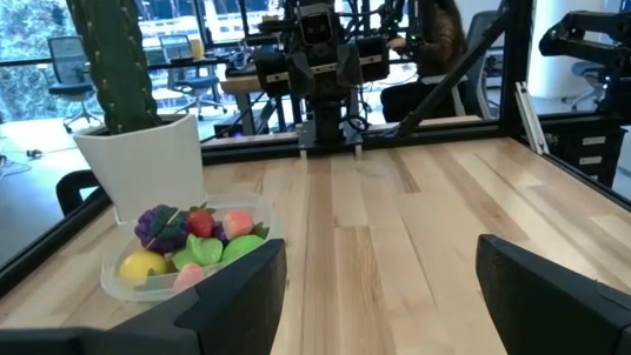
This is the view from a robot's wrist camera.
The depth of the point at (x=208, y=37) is 4.235 m.
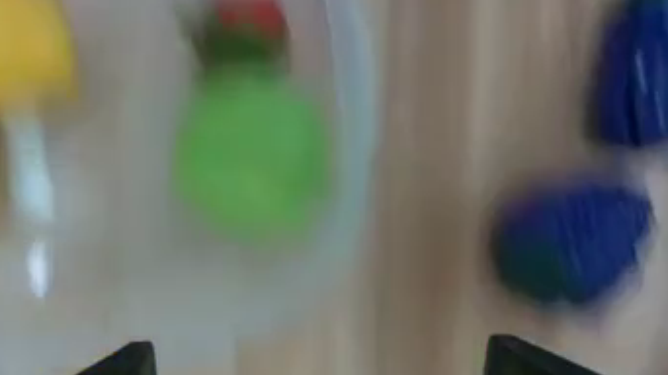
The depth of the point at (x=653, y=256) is 0.275 m.
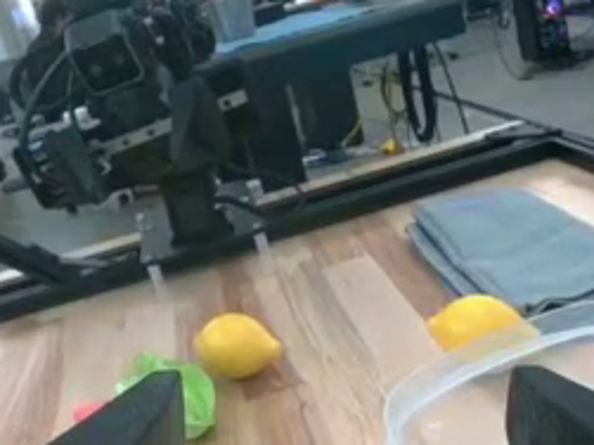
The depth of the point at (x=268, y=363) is 0.525 m.
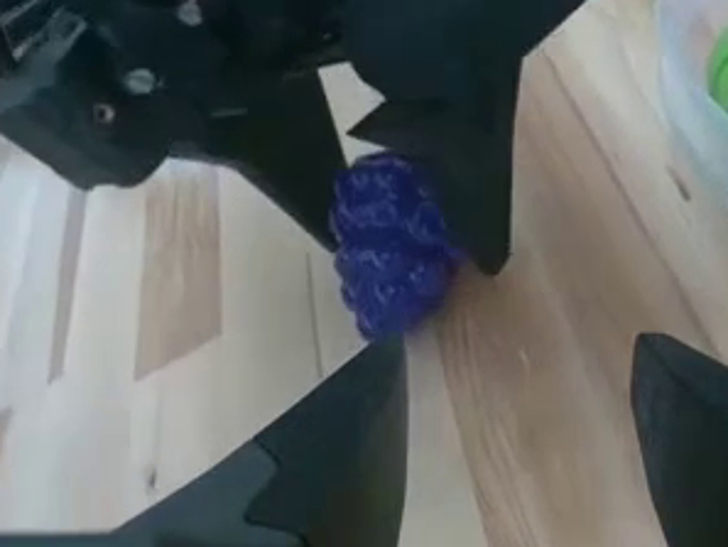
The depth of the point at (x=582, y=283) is 0.247 m.
